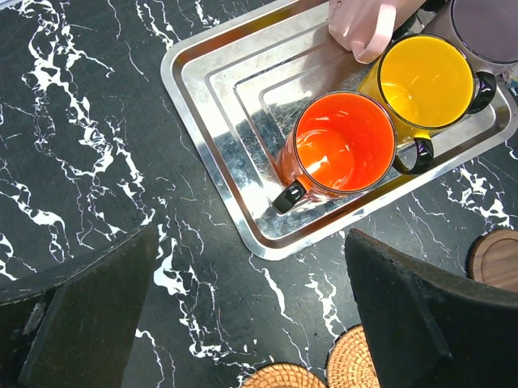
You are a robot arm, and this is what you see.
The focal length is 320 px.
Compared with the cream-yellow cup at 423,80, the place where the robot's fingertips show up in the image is lower.
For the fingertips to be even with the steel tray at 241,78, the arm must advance 0.246 m.
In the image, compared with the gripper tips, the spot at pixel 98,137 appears higher.
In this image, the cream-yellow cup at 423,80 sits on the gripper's right.
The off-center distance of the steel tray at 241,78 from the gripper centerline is 0.013 m to the left.
